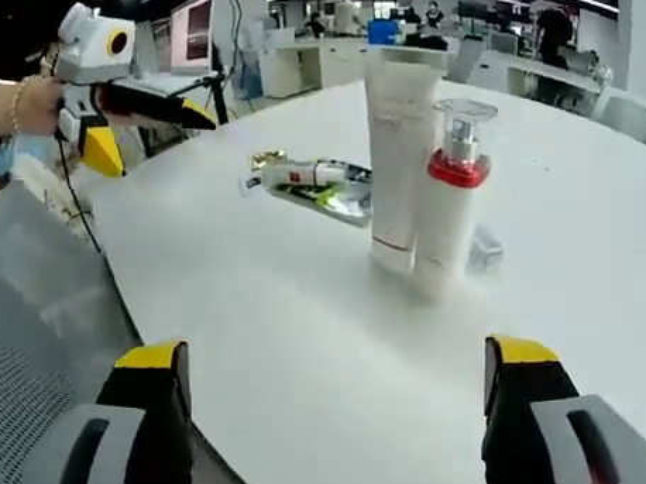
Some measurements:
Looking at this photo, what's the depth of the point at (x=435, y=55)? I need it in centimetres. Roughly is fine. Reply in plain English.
219 cm or so.
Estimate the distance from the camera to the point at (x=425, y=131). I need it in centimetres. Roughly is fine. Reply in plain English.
The depth is 19 cm.
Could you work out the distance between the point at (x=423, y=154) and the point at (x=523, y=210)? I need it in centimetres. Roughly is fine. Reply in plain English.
The distance is about 24 cm.
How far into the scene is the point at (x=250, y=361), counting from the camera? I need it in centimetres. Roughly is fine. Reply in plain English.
Maybe 22 cm.
